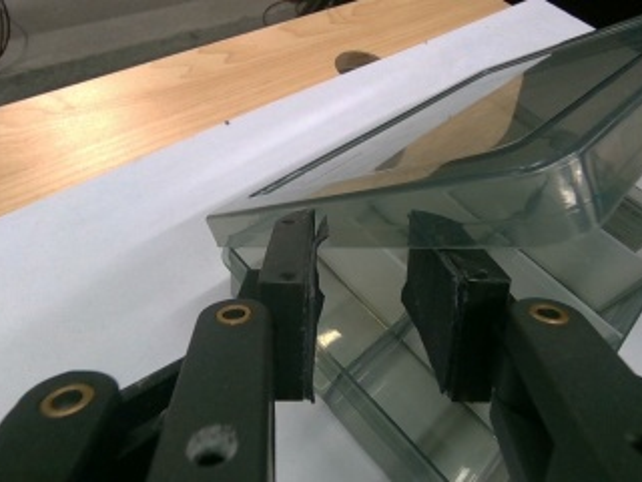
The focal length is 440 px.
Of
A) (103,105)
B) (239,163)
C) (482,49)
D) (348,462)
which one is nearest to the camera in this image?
(348,462)

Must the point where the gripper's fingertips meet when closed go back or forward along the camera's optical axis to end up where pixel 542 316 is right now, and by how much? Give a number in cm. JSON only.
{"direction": "back", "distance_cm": 3.8}

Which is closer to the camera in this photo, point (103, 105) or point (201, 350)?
point (201, 350)

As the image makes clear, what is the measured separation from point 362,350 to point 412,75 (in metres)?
0.227

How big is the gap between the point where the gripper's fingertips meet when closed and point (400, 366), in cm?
10.0

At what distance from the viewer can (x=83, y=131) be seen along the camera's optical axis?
26.6cm

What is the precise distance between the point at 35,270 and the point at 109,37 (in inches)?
58.74

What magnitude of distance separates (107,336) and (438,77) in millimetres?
290

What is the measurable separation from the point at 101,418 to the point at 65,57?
5.143ft

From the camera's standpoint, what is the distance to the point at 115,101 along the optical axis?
0.941 feet

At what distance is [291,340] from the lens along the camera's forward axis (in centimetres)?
8.0

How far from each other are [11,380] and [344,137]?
0.686ft

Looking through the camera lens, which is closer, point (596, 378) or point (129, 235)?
point (596, 378)

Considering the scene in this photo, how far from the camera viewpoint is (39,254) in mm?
193

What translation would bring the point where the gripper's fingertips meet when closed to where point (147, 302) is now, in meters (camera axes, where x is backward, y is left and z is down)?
(-0.078, 0.085, 0.025)

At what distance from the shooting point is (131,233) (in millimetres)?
208

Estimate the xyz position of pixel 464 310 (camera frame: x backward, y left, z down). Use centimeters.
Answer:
(-7.7, -2.5, 1.2)

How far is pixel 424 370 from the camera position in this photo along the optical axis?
0.193m

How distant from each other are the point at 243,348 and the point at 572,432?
4.5cm

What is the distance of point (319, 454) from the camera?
0.166m

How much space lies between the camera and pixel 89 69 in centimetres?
129.6

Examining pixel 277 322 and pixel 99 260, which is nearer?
pixel 277 322

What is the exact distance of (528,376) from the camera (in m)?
0.066

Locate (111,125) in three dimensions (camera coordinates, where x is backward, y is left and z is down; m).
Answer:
(-0.274, 0.133, -0.073)

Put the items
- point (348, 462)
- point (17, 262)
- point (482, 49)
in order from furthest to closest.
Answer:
point (482, 49)
point (17, 262)
point (348, 462)

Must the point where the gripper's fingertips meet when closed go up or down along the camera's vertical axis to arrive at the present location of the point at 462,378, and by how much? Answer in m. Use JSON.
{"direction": "down", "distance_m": 0.024}

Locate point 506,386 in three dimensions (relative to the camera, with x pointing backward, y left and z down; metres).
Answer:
(-0.074, -0.032, 0.025)
